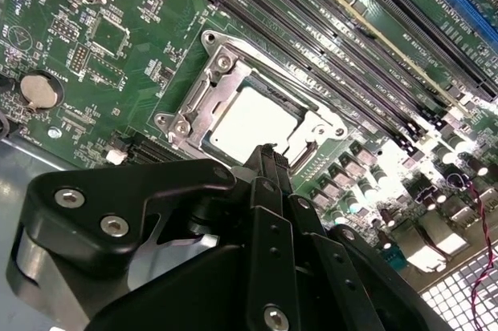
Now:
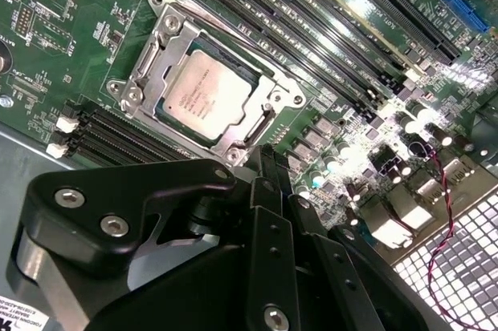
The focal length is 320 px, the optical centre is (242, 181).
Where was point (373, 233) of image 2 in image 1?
[408, 258]
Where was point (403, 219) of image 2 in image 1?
[438, 244]
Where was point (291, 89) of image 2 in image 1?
[334, 122]
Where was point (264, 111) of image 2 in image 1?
[307, 142]
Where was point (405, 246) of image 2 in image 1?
[438, 270]
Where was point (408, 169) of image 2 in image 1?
[443, 197]
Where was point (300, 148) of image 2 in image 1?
[340, 177]
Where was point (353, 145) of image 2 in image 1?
[390, 174]
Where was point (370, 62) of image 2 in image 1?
[412, 97]
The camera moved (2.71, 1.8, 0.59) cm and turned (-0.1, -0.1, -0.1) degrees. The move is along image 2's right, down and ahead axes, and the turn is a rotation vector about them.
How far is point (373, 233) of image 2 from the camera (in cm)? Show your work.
Match in image 1: (408, 258)
Lens distortion: small
With the camera's turn undone = (408, 258) rotated by (0.1, 0.1, 0.1) degrees = (409, 258)
Disparity in x = 409 - 373 = 36 px
Pixels from centre = 409 - 242 = 167 px
Depth = (focal length * move right - pixels from centre * move ahead) / disparity = (320 * 2.71 - 167 * 0.59) / 36 = (867.2 - 98.53) / 36 = 768.67 / 36 = 21.4 cm
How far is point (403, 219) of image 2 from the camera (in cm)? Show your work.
Match in image 1: (438, 244)
Lens distortion: small
With the camera's turn undone = (438, 244) rotated by (0.1, 0.1, 0.1) degrees = (439, 244)
Disparity in x = 439 - 403 = 36 px
Pixels from centre = 439 - 242 = 197 px
Depth = (focal length * move right - pixels from centre * move ahead) / disparity = (320 * 2.71 - 197 * 0.59) / 36 = (867.2 - 116.23) / 36 = 750.97 / 36 = 20.9 cm
